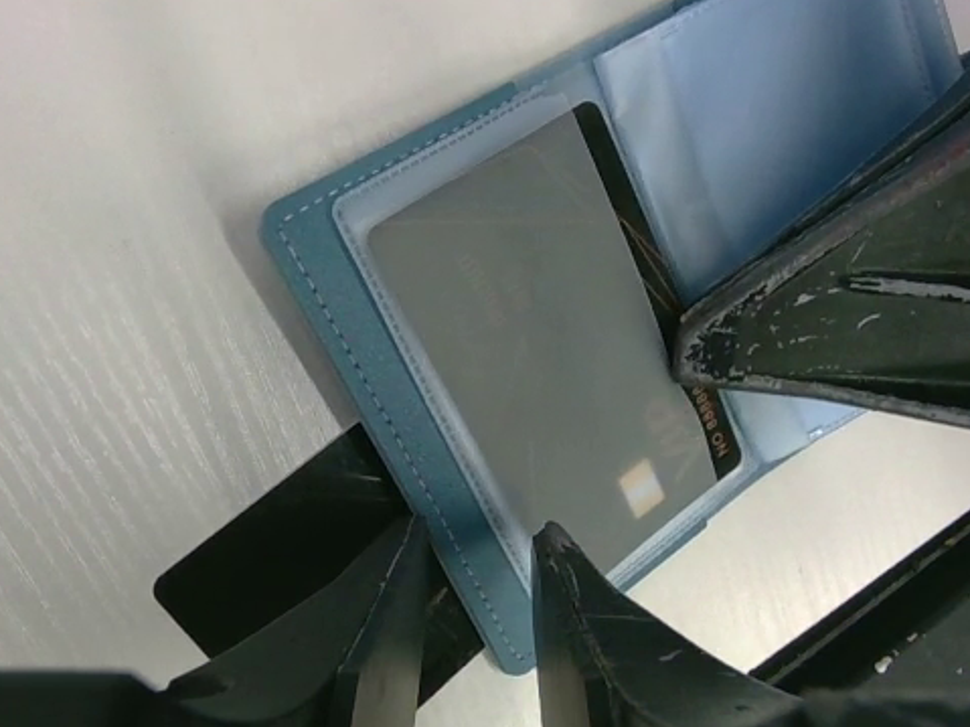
forward reach from the fingertips to the black VIP card at (523, 272): 4.0 cm
side offset from the fingertips to the card holder at (748, 96): right 5.7 cm
the card holder at (748, 96) distance from viewpoint: 16.5 cm
